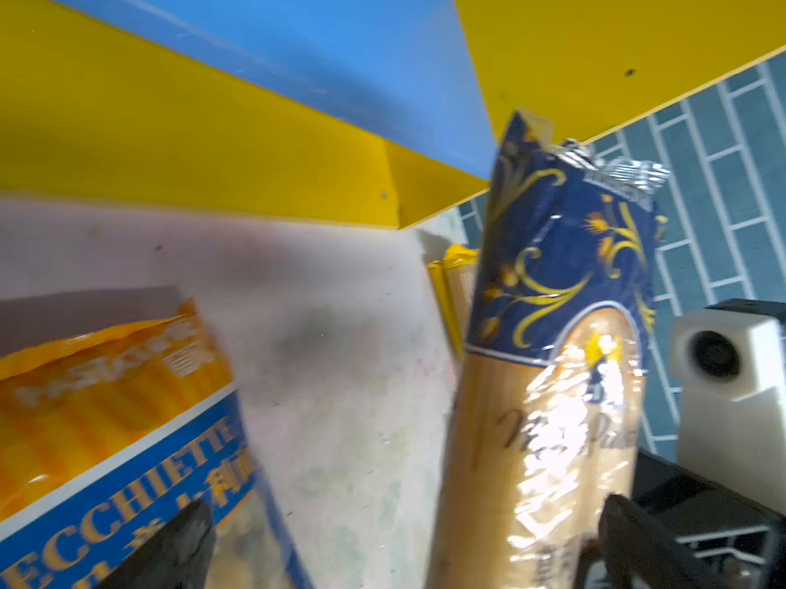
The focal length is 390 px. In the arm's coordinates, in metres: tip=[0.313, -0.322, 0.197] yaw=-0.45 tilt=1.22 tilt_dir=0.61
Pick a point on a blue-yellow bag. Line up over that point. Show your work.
Blue-yellow bag: at (114, 504)
Going straight down, the gripper lands at: (155, 518)
Gap right in the picture ~ -0.016 m
Gap up in the picture ~ 0.005 m
Picture right, in the arm's axes = (cos(yaw), sin(yaw)) = (cos(-0.45), sin(-0.45)) = (0.900, -0.435)
Picture up, in the arm's axes = (-sin(yaw), cos(yaw)) = (0.435, 0.900)
Move = gap right * picture right + gap up * picture up = -0.016 * (0.900, -0.435) + 0.005 * (0.435, 0.900) = (-0.012, 0.011) m
Target = tip + move = (0.313, -0.322) + (-0.012, 0.011) = (0.301, -0.311) m
Length of the move = sqrt((-0.012)**2 + 0.011**2) = 0.016 m
Already lined up (within 0.02 m)? 0.016 < 0.02, so yes
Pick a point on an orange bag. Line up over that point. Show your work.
Orange bag: at (12, 408)
Going straight down, the gripper lands at: (155, 518)
Gap right in the picture ~ -0.053 m
Gap up in the picture ~ 0.033 m
Picture right, in the arm's axes = (cos(yaw), sin(yaw)) = (cos(-0.45), sin(-0.45)) = (0.900, -0.435)
Picture up, in the arm's axes = (-sin(yaw), cos(yaw)) = (0.435, 0.900)
Move = gap right * picture right + gap up * picture up = -0.053 * (0.900, -0.435) + 0.033 * (0.435, 0.900) = (-0.033, 0.053) m
Target = tip + move = (0.313, -0.322) + (-0.033, 0.053) = (0.280, -0.269) m
Length of the move = sqrt((-0.033)**2 + 0.053**2) = 0.062 m
Already lined up (within 0.02 m)? 0.062 >= 0.02, so no
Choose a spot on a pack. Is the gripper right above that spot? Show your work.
Pack: at (556, 329)
Going straight down, the gripper lands at: (155, 518)
Gap right in the picture ~ 0.020 m
Gap up in the picture ~ 0.041 m
Picture right, in the arm's axes = (cos(yaw), sin(yaw)) = (cos(-0.45), sin(-0.45)) = (0.900, -0.435)
Picture up, in the arm's axes = (-sin(yaw), cos(yaw)) = (0.435, 0.900)
Move = gap right * picture right + gap up * picture up = 0.020 * (0.900, -0.435) + 0.041 * (0.435, 0.900) = (0.036, 0.028) m
Target = tip + move = (0.313, -0.322) + (0.036, 0.028) = (0.349, -0.294) m
Length of the move = sqrt(0.036**2 + 0.028**2) = 0.046 m
Lined up (within 0.02 m)? 0.046 >= 0.02, so no
